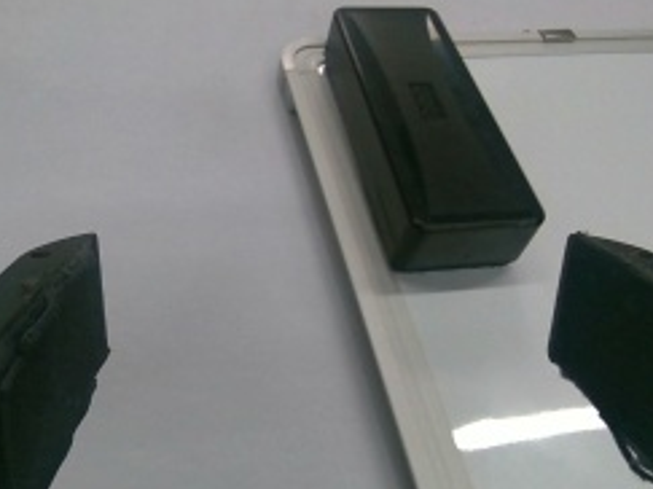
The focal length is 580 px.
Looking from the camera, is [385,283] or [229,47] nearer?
[385,283]

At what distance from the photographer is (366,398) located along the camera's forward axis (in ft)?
0.626

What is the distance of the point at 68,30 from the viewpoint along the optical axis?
0.910ft

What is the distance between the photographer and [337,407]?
0.615ft

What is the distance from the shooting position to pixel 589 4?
1.226ft

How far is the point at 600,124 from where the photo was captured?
28.8cm

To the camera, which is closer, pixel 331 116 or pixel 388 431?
pixel 388 431

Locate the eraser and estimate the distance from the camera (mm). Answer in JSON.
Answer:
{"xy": [431, 130], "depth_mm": 223}

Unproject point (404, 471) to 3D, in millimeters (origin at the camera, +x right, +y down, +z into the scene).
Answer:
(23, 69, 179)

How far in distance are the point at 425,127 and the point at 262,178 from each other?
6.8 centimetres

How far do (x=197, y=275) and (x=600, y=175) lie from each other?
0.585 ft

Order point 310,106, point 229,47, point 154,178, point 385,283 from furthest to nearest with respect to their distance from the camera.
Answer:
point 229,47
point 310,106
point 154,178
point 385,283

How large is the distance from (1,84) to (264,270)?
15.1 centimetres

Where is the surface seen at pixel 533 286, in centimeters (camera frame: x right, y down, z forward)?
(7.7, 1.6, 22.7)

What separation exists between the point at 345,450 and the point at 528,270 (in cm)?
10.2

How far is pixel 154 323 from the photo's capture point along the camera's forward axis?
193 mm

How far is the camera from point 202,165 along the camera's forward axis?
24.0cm

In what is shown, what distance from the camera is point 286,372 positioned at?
0.628 feet
